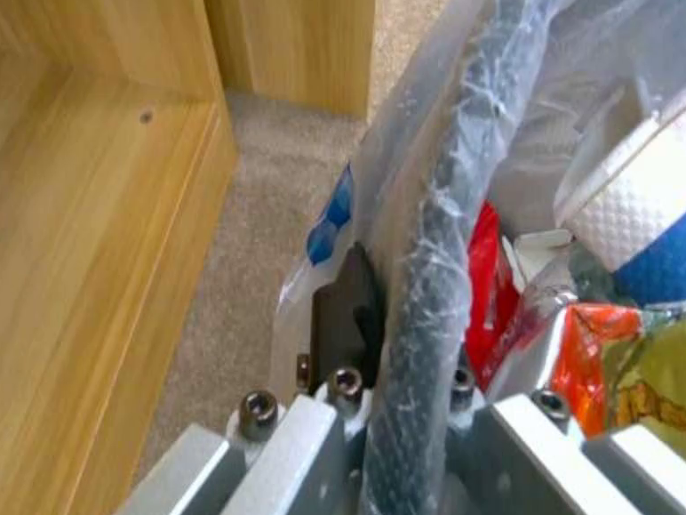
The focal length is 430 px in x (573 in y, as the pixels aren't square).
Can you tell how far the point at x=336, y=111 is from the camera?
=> 58.5 cm
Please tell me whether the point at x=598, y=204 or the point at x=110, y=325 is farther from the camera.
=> The point at x=110, y=325
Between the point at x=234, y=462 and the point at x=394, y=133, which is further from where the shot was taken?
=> The point at x=394, y=133
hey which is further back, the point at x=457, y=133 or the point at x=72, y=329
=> The point at x=72, y=329
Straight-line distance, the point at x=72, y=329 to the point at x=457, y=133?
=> 38.1 cm
